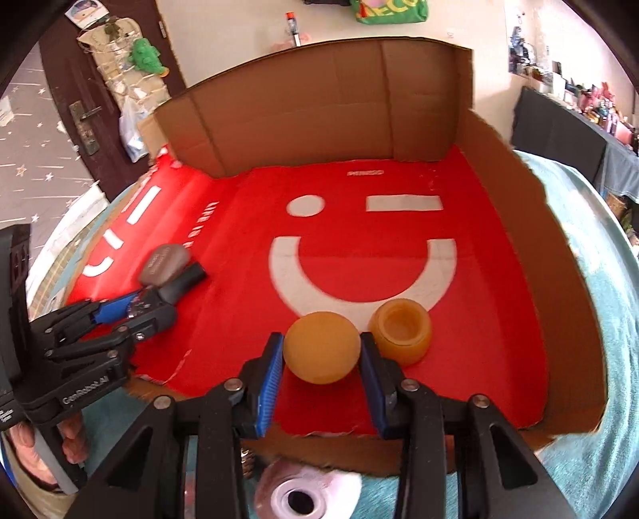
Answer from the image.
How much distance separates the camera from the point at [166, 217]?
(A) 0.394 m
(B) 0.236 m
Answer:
B
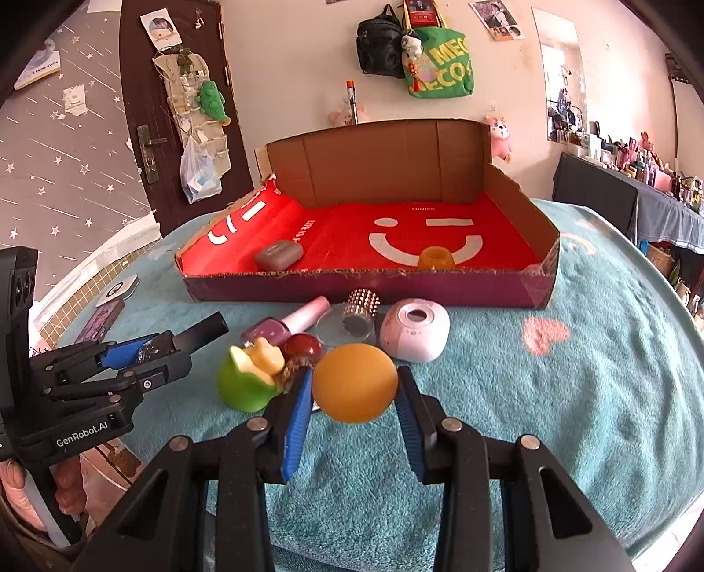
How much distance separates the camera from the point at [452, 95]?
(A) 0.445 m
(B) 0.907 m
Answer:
B
